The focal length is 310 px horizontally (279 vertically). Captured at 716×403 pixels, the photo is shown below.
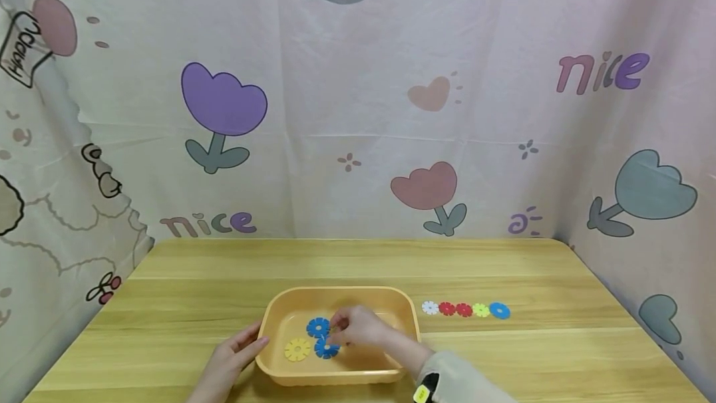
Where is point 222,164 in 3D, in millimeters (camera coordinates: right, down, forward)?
(-270, -82, 637)

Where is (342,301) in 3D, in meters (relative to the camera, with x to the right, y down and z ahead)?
(-0.028, 0.202, 0.561)

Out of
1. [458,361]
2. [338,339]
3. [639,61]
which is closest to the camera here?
[458,361]

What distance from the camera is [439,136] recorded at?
0.62 m

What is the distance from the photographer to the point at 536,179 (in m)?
0.69

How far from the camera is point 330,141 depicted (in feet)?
2.04

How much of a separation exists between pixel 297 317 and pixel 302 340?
4.8 cm

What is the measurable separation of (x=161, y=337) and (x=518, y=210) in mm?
772

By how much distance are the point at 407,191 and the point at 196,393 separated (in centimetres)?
51.9

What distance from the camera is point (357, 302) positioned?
56.1 cm

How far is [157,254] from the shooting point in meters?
0.70

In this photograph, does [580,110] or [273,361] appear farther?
[580,110]

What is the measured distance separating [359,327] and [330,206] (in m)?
0.33

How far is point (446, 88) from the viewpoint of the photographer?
1.848ft

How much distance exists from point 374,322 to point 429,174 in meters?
0.37

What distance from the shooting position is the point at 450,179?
0.68 meters

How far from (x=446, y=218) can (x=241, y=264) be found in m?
0.48

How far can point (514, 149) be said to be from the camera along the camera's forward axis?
645mm

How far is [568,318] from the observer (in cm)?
57.5

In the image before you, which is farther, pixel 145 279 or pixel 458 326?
pixel 145 279

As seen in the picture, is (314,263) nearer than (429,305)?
No

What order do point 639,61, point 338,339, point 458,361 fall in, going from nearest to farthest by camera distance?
1. point 458,361
2. point 338,339
3. point 639,61

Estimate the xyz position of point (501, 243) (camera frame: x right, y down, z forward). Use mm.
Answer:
(366, 119, 763)
